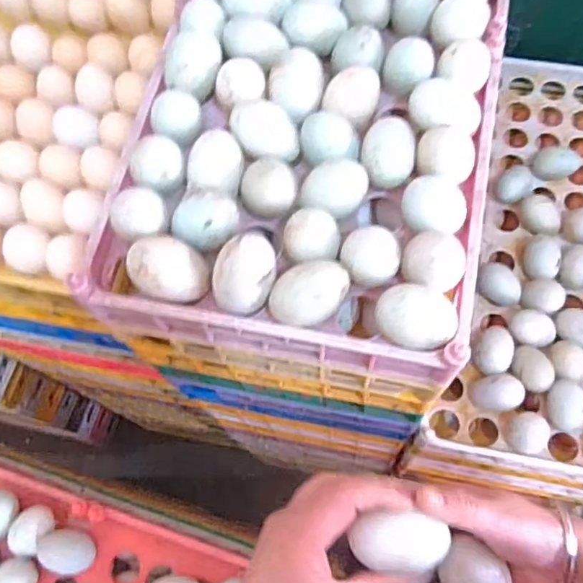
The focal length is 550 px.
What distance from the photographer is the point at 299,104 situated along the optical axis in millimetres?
471

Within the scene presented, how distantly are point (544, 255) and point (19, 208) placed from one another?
591mm

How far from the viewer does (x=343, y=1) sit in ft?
1.692

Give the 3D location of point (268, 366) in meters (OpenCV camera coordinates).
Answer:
(-0.018, 0.067, 0.472)

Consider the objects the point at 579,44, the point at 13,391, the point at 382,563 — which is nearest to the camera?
the point at 382,563

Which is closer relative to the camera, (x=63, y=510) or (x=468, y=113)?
(x=468, y=113)

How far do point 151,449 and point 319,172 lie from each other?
109.4 centimetres

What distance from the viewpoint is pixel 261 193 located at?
0.423 meters

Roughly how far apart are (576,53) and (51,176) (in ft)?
2.441

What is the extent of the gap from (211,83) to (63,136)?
0.522 ft

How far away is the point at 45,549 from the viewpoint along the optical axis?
59.2 centimetres

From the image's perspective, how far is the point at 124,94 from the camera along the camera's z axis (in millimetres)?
562

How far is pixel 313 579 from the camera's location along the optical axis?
30.3cm

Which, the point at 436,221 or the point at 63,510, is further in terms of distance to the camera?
the point at 63,510

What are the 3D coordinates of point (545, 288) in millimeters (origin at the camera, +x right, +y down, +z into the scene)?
(317, 0, 673)

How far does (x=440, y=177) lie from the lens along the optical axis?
418 mm

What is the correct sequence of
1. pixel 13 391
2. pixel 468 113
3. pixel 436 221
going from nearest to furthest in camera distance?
1. pixel 436 221
2. pixel 468 113
3. pixel 13 391

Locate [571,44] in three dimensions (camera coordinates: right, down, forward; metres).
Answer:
(0.408, -0.352, 0.816)

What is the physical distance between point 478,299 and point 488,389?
12.5 cm

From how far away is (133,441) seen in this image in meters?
1.343

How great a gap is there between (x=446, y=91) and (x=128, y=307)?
30.6cm

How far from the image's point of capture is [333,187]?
43.0 cm

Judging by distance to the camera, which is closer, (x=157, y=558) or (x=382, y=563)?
(x=382, y=563)
